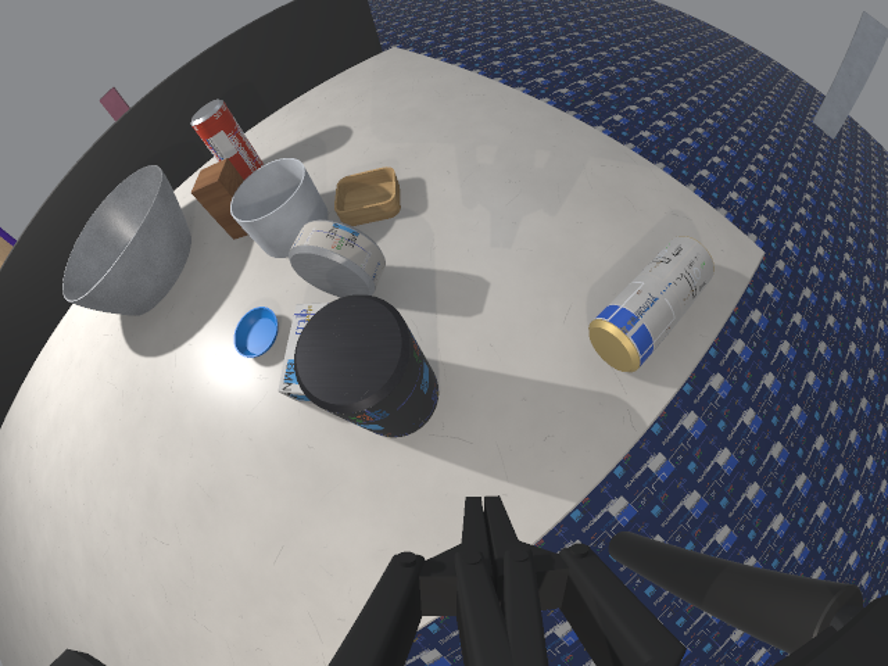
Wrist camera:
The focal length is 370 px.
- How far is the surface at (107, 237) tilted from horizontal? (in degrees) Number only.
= 74
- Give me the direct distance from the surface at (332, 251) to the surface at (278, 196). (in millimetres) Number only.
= 206
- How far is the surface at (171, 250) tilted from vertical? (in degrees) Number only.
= 18
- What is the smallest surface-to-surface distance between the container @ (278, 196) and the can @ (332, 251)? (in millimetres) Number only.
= 40
